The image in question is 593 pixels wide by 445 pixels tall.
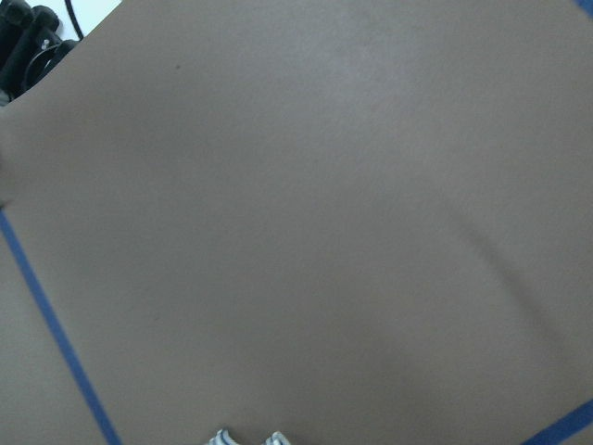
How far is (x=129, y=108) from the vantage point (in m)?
0.317

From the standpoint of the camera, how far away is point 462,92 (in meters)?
0.257

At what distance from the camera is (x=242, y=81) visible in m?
0.295

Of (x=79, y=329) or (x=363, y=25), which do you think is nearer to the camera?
(x=363, y=25)

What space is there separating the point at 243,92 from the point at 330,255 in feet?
0.417

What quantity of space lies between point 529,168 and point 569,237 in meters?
0.044

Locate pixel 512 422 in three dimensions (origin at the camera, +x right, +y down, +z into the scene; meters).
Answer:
(0.117, 0.110, 0.232)

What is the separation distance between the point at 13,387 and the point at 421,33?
0.380 meters

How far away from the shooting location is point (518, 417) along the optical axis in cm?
23.2

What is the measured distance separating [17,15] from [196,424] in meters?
0.398

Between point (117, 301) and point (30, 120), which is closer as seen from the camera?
point (117, 301)

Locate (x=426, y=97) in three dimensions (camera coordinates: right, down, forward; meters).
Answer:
(0.079, -0.075, 0.262)

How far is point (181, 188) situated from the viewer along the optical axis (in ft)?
0.979

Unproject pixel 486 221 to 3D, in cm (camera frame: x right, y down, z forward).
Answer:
(10.9, 0.0, 24.6)

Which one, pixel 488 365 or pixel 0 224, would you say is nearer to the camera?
pixel 488 365

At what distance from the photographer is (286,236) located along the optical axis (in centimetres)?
27.5

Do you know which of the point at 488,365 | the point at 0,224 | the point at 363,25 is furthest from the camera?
the point at 0,224

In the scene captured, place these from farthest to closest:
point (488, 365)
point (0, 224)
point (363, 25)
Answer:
1. point (0, 224)
2. point (363, 25)
3. point (488, 365)

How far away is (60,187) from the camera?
0.325 meters

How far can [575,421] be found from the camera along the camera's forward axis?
0.225 metres

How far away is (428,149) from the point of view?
25.9cm

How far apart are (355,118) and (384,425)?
186 mm

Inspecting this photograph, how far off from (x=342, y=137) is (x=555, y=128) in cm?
12.1
